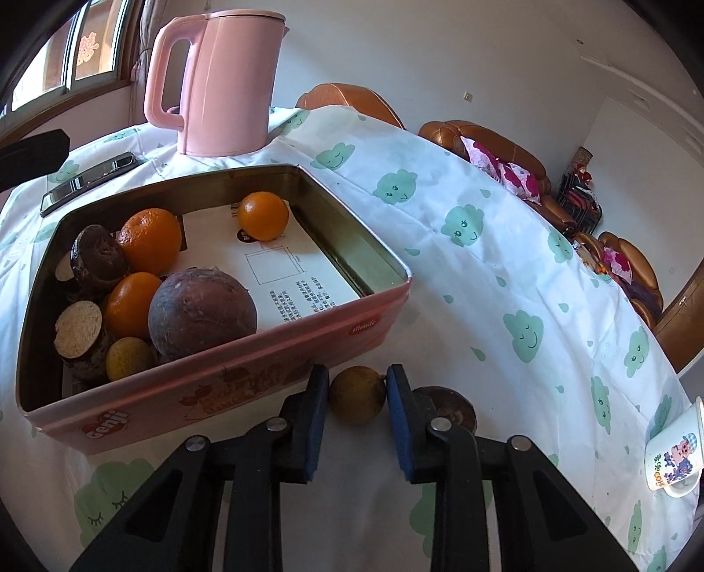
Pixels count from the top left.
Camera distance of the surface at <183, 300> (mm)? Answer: About 88 millimeters
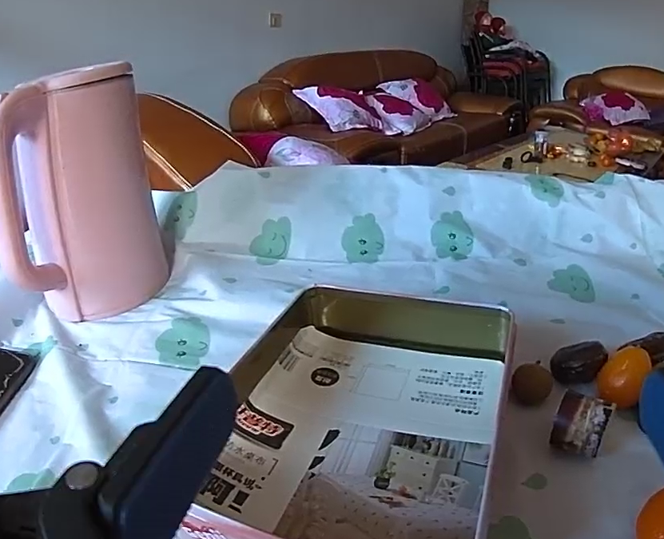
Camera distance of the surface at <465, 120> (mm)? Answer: About 3167 millimeters
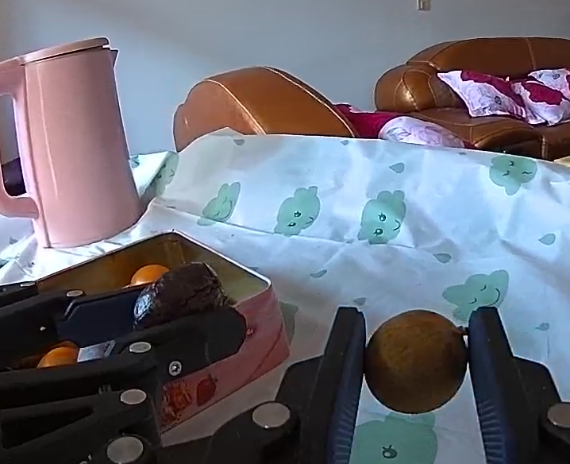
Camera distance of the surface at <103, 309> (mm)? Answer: About 183 millimeters
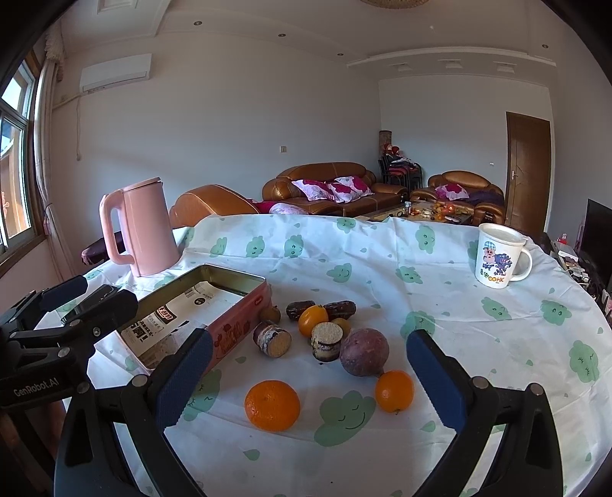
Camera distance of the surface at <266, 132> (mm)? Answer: About 2654 millimeters
